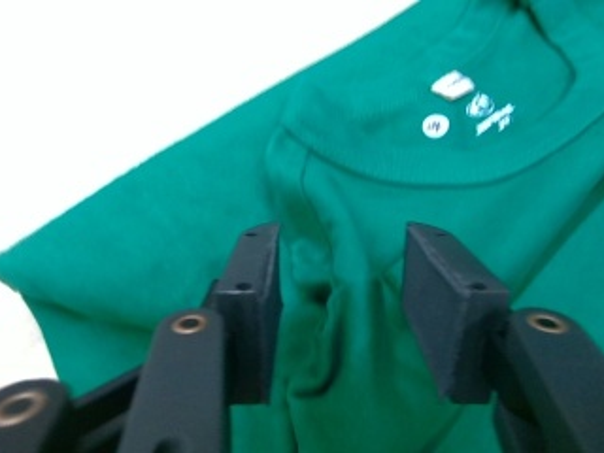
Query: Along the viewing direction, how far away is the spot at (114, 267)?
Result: I'd estimate 4.6 in.
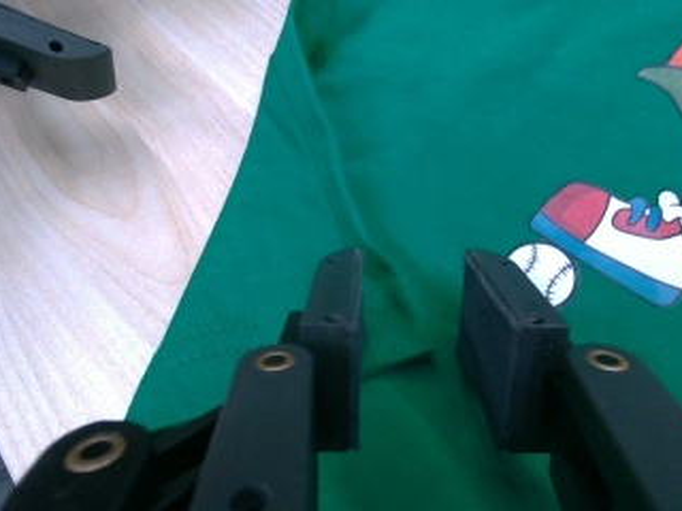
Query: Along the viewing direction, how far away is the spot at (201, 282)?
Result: I'd estimate 5.1 in.
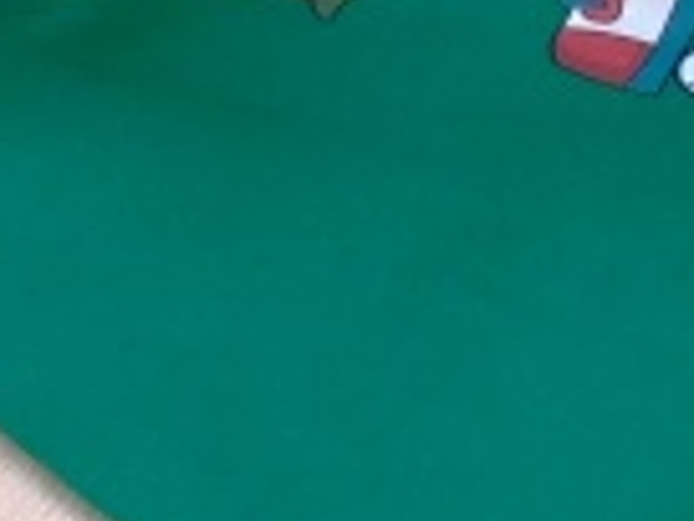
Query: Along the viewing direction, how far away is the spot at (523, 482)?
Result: I'd estimate 4.9 in.
